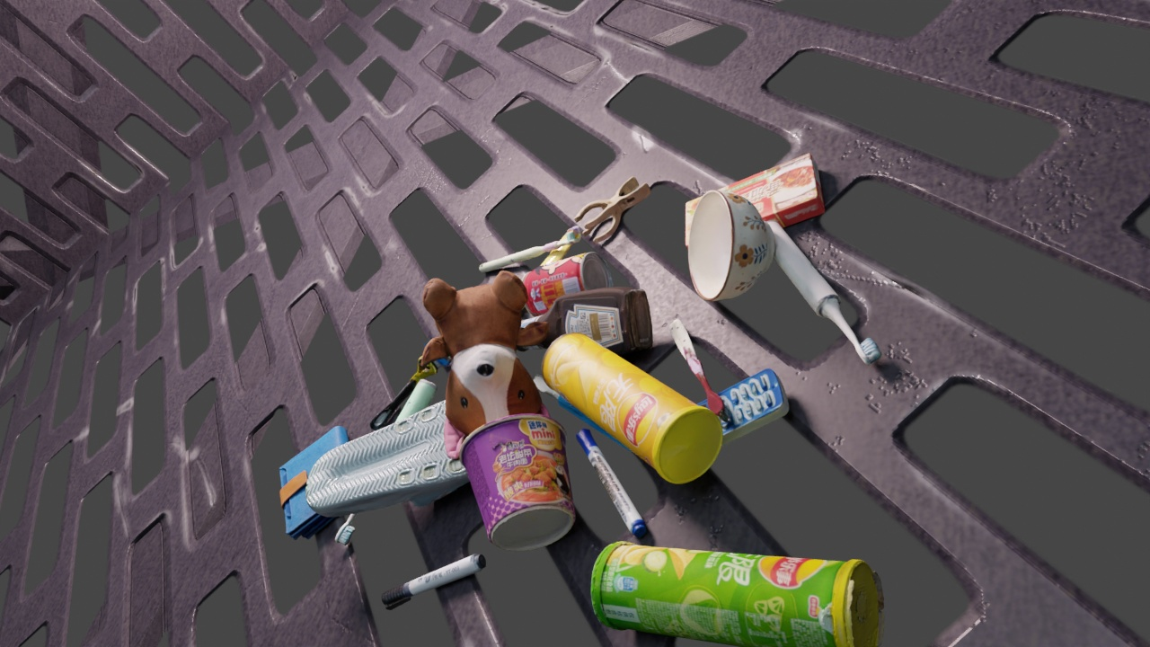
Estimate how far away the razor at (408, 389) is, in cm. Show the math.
Opposite edges: (371, 429), (447, 353)
Actual span parallel to the image plane ≈ 14.1 cm
Apparent span = √((447 - 371)² + (429 - 353)²) = 107 px
Focal length ≈ 820 px
Distance from the camera = focal length · actual span / apparent span = 820 · 14.1 / 107 = 108.1 cm
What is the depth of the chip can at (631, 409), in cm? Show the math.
Opposite edges: (556, 338), (712, 465)
Actual span parallel to the image plane ≈ 19.2 cm
Apparent span = √((712 - 556)² + (465 - 338)²) = 201 px
Distance from the camera = focal length · actual span / apparent span = 820 · 19.2 / 201 = 78.3 cm
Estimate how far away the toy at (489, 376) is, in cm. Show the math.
Opposite edges: (430, 279), (457, 458)
Actual span parallel to the image plane ≈ 19.4 cm
Apparent span = √((457 - 430)² + (458 - 279)²) = 181 px
Distance from the camera = focal length · actual span / apparent span = 820 · 19.4 / 181 = 87.9 cm
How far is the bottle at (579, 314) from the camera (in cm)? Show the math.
Opposite edges: (520, 333), (653, 341)
Actual span parallel to the image plane ≈ 15.1 cm
Apparent span = √((653 - 520)² + (341 - 333)²) = 133 px
Distance from the camera = focal length · actual span / apparent span = 820 · 15.1 / 133 = 93.1 cm
